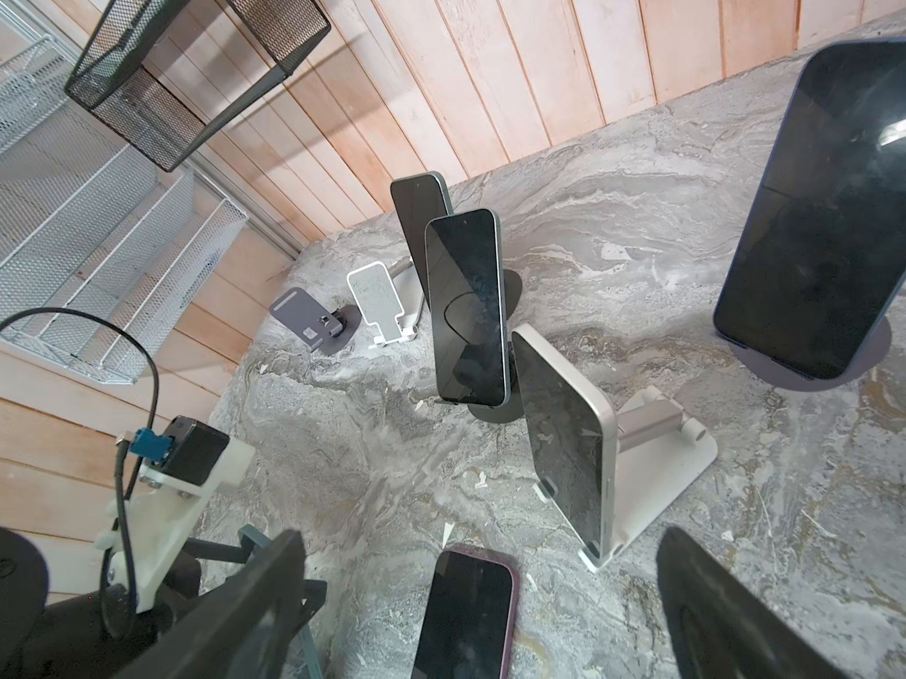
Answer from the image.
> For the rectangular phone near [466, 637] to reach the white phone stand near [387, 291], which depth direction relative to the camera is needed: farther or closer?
Farther.
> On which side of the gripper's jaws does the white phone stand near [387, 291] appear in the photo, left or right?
Left.
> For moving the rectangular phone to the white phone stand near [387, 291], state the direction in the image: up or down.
Up.
